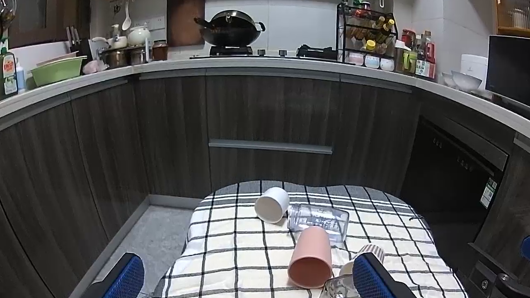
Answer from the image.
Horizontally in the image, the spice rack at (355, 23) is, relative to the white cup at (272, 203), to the right.
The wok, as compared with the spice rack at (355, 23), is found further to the left in the image.
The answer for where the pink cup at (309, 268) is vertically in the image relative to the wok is down.
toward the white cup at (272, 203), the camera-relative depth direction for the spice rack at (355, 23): closer
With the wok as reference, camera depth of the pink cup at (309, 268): closer.
